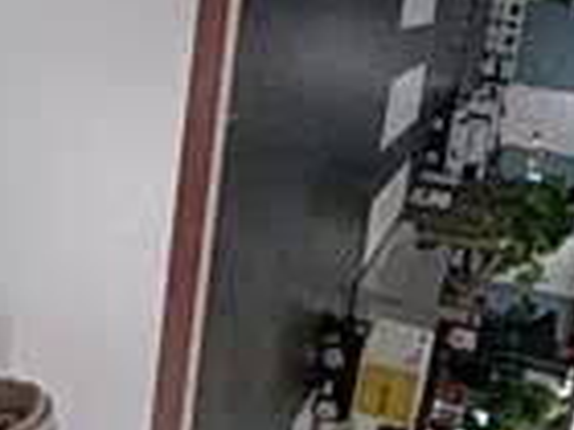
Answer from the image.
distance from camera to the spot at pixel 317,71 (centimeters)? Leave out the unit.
446.7

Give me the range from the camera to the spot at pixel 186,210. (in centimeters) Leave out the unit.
313.8

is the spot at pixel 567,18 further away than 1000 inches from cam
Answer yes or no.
no

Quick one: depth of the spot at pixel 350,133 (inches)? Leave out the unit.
216.1

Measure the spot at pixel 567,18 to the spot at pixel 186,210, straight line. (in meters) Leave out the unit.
10.669

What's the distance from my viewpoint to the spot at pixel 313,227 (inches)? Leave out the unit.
196.9

